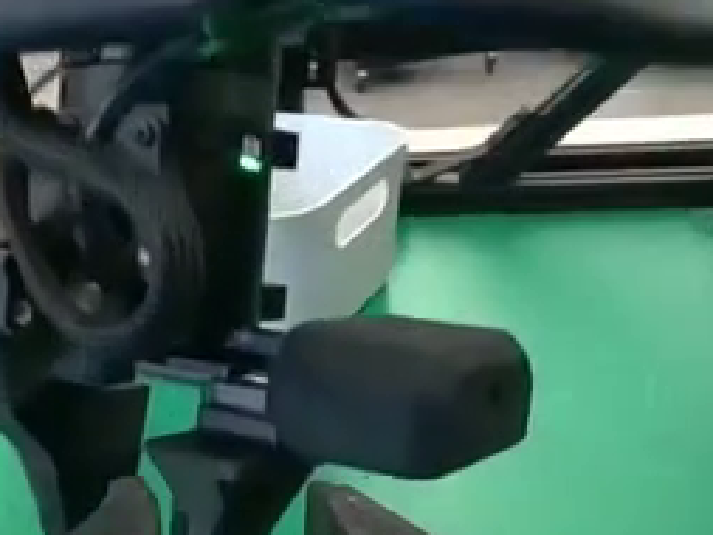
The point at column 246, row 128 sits 21.5 centimeters from the camera.
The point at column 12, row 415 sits 21.9 centimeters from the camera.
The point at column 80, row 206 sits 19.2 centimeters from the camera.
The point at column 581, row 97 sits 58.0 centimeters from the camera.
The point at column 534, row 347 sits 46.5 centimeters from the camera.
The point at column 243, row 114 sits 21.2 centimeters from the camera.
